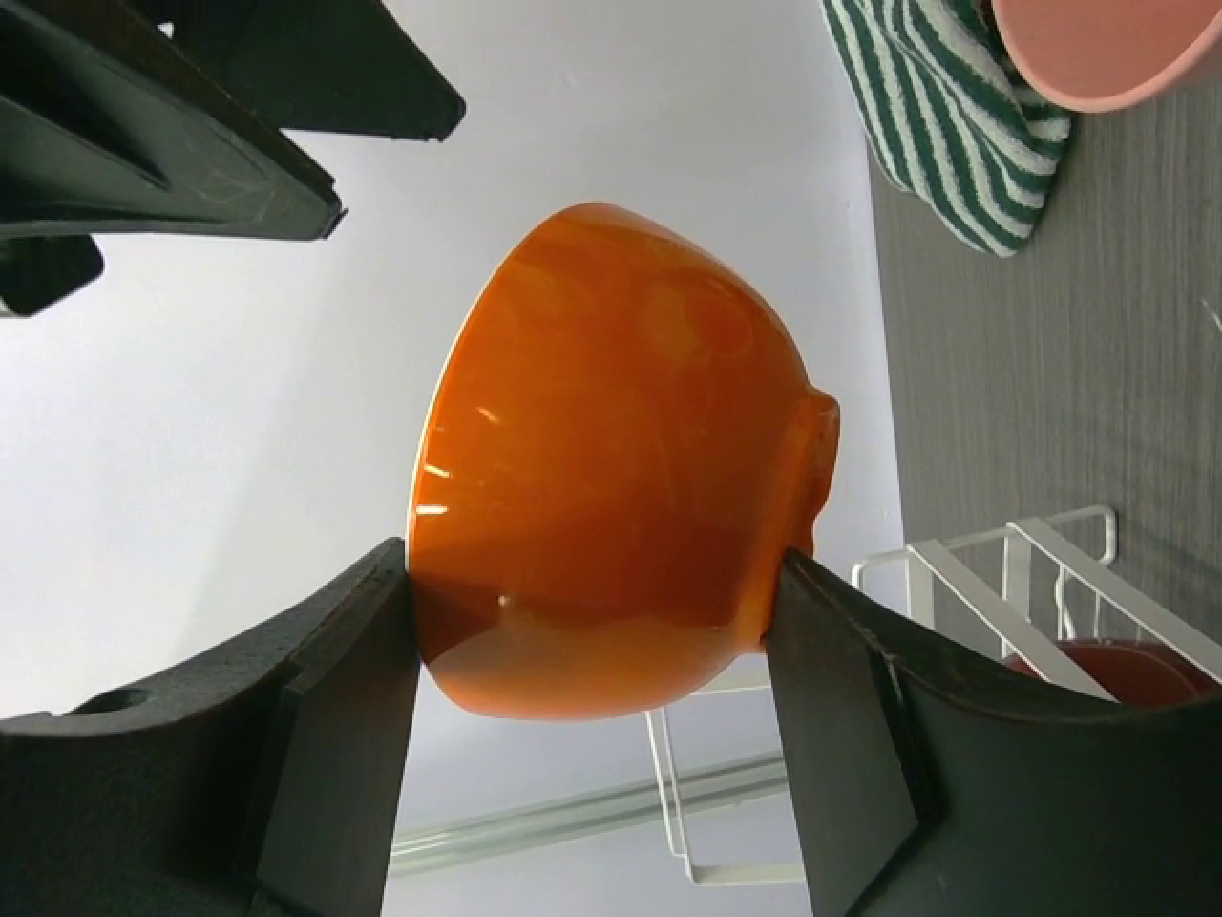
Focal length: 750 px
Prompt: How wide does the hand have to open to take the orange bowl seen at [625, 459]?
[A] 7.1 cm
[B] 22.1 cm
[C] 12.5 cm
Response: A

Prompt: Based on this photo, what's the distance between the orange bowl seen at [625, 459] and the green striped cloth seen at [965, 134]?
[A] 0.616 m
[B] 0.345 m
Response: B

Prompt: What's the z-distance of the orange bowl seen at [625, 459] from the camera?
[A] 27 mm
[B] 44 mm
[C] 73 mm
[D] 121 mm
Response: D

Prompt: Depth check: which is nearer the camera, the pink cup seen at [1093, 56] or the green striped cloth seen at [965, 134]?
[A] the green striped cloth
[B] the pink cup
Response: B

